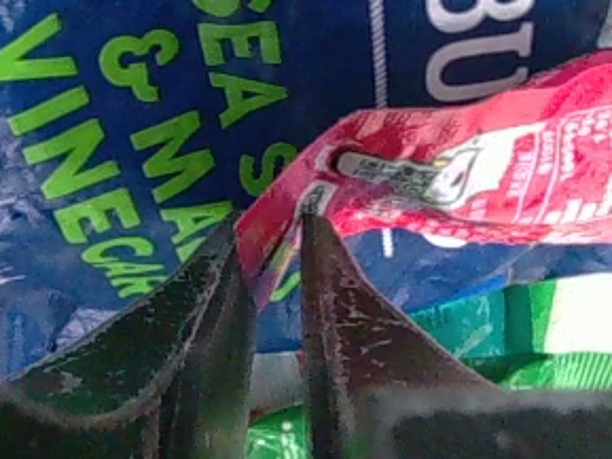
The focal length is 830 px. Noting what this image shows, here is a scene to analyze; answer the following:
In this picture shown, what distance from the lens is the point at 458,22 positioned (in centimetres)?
13.3

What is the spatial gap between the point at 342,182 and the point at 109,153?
0.040 m

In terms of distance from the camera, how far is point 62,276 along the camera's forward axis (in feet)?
0.515

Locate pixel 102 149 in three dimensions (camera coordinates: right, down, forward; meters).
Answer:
(-0.034, -0.014, 0.138)

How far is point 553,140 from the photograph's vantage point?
0.420 feet

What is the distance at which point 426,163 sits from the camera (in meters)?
0.130

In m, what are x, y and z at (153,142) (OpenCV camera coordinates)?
(-0.026, -0.015, 0.141)

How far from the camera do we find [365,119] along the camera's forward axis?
0.128 m

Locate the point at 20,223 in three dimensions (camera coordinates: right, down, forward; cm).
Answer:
(-5.0, -0.1, 14.5)

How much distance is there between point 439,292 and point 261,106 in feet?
0.175

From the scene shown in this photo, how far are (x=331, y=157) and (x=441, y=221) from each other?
0.079ft

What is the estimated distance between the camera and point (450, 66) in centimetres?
14.0

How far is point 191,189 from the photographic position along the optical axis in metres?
0.151

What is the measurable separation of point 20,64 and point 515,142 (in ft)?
0.254

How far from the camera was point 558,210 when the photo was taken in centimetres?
14.1

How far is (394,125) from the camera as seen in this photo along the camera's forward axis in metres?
0.128
